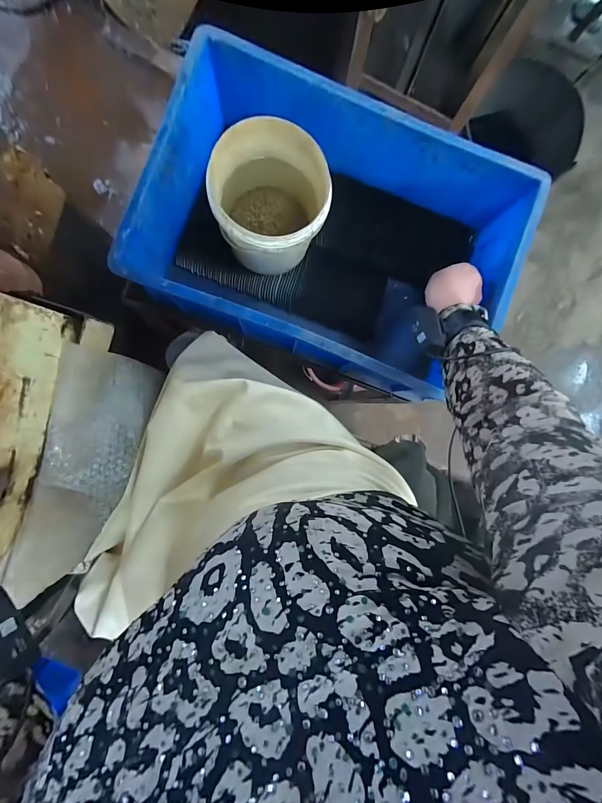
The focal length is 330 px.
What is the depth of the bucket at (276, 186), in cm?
49.6
